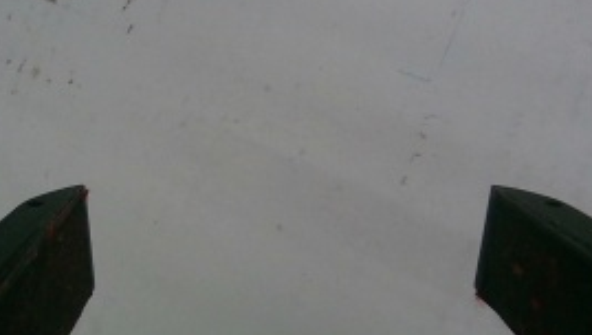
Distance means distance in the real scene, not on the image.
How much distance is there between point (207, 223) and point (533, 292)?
0.175m

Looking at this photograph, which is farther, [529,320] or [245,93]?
[245,93]

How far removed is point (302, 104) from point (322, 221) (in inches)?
2.35

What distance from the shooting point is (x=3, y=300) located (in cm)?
6.0

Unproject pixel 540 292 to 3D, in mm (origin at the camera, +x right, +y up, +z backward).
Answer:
(40, -21, -84)

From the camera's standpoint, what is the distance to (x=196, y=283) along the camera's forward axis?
0.234m

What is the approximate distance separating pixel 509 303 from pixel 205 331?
0.556 ft

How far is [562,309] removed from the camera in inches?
3.14

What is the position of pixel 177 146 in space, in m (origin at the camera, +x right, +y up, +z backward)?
(-0.063, 0.011, -0.248)

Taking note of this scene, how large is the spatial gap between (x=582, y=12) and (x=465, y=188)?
0.098m

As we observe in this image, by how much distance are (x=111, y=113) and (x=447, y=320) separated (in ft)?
0.652

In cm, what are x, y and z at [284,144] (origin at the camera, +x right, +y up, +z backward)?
(-0.6, 1.2, -24.3)

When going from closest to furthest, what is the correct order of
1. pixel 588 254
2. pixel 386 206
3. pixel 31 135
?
1. pixel 588 254
2. pixel 386 206
3. pixel 31 135

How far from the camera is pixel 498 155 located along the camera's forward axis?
231 mm

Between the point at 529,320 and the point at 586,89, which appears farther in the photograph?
the point at 586,89

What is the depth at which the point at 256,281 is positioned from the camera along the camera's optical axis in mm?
231

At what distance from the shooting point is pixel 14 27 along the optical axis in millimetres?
272

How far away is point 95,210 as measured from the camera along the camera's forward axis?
0.808 feet

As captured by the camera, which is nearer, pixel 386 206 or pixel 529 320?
pixel 529 320

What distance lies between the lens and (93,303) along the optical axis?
0.237 meters

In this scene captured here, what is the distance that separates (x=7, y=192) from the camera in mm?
253

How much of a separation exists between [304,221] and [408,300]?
2.32 inches

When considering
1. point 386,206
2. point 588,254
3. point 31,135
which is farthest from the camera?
point 31,135
